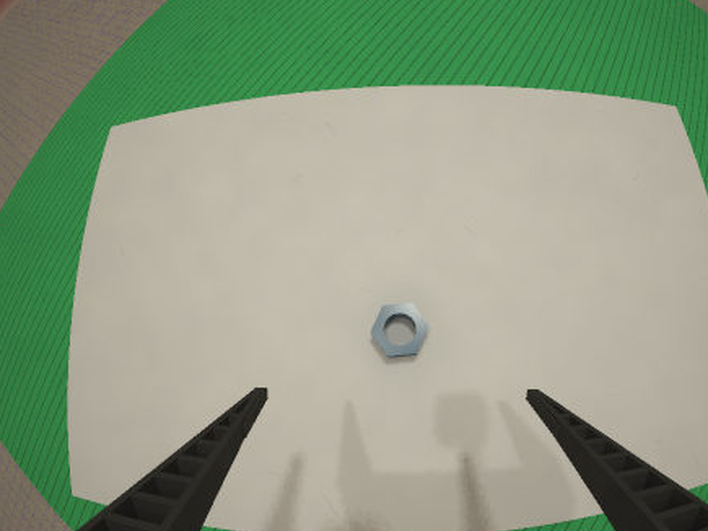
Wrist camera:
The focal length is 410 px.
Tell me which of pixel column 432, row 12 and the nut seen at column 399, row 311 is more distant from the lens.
pixel column 432, row 12

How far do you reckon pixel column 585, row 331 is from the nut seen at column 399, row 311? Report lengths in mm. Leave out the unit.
160

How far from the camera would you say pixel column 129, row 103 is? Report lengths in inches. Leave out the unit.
17.0

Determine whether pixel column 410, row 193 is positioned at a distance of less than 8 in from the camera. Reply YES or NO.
NO

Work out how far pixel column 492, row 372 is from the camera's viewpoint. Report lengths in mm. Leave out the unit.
304

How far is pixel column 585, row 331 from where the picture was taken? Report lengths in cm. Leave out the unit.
30.3

